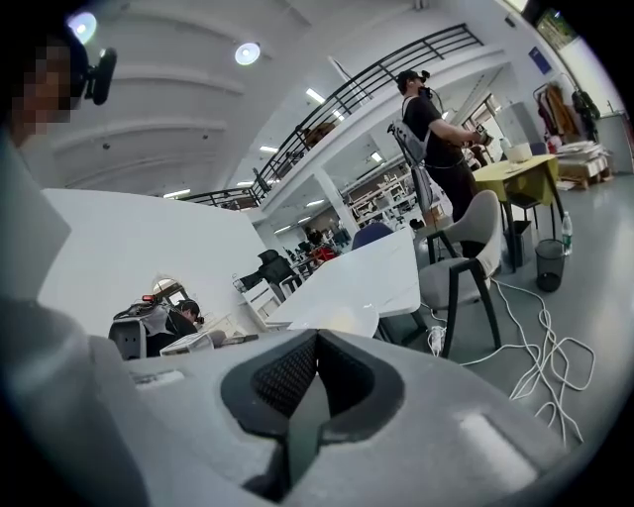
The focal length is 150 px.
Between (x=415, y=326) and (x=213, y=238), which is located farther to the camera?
(x=213, y=238)

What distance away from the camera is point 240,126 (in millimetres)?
3390

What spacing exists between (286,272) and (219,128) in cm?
485.1

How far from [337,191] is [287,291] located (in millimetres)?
2596

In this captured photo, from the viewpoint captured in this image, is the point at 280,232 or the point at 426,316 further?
the point at 280,232

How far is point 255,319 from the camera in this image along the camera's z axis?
1.880 meters

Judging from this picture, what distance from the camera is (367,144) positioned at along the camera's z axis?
3223mm

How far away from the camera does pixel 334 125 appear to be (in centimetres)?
305.3

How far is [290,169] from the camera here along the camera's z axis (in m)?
3.487

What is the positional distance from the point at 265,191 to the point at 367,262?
4.717 meters

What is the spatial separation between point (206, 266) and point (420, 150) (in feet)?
8.666

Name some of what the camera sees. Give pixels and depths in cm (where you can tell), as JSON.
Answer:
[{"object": "person", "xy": [436, 124]}, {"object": "table", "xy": [371, 278], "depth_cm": 50.6}, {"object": "plate", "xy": [332, 320]}]

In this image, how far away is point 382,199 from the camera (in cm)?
307.6

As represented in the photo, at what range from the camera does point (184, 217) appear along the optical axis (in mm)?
1722

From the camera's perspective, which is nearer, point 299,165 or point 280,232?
point 299,165

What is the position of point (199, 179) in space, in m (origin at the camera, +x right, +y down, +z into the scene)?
(-4.709, -2.911, 4.656)

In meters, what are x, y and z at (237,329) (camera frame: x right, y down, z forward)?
(-0.901, 0.847, 1.438)

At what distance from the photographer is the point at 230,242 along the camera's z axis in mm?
2130
